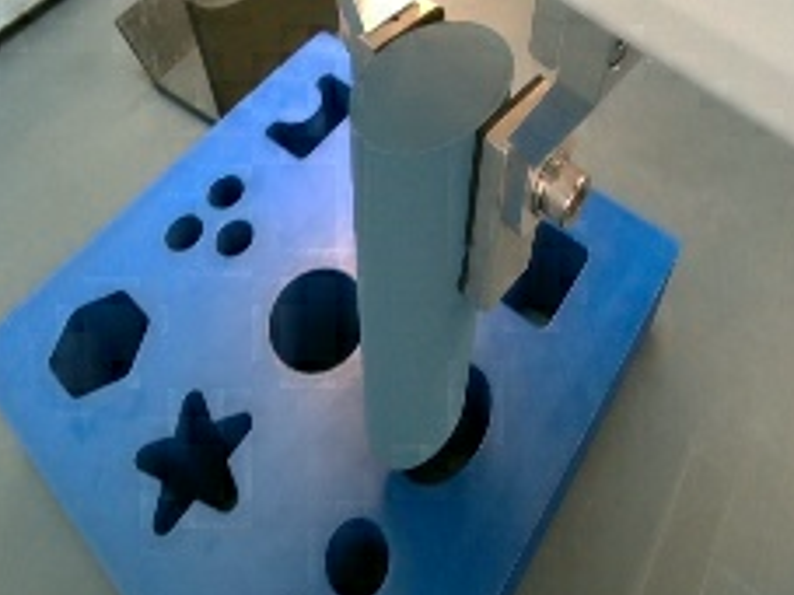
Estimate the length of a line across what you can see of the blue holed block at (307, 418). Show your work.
True size ≈ 23.4 cm
Edge pixels: (58, 273), (533, 550)
Size in the image = √((533 - 58)² + (550 - 273)²) = 550 px
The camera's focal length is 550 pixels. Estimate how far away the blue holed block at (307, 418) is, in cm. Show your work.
Depth = focal length × true size / size in the image = 550 × 23.4 / 550 = 23.4 cm
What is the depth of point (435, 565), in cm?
18.7
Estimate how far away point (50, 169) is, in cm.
37.0
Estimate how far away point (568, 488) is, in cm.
24.7
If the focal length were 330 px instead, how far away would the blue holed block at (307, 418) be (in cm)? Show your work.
Depth = focal length × true size / size in the image = 330 × 23.4 / 550 = 14.0 cm
